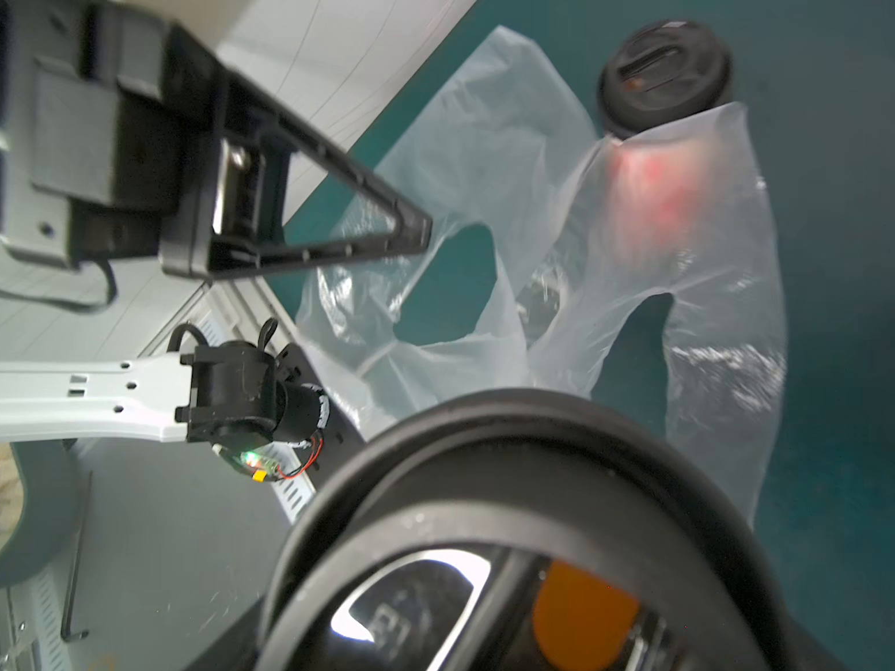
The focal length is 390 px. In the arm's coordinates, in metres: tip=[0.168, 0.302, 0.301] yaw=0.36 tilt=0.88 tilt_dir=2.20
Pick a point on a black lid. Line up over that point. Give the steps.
Black lid: pixel (664, 80)
Spot straight below the gripper: (602, 520)
Error right in the picture ≈ 0.076 m
Error up in the picture ≈ 0.249 m
Picture right, in the arm's axes = (cos(yaw), sin(yaw)) = (cos(0.36), sin(0.36)) = (0.936, 0.352)
Picture up, in the arm's axes = (-sin(yaw), cos(yaw)) = (-0.352, 0.936)
Move = error right × picture right + error up × picture up = 0.076 × (0.936, 0.352) + 0.249 × (-0.352, 0.936) = (-0.017, 0.260) m
New position = tip + move = (0.168, 0.302) + (-0.017, 0.260) = (0.151, 0.562) m
Distance to move = √((-0.017)² + 0.260²) = 0.261 m
Lined up to begin with (within 0.02 m)? 0.261 ≥ 0.02, so no
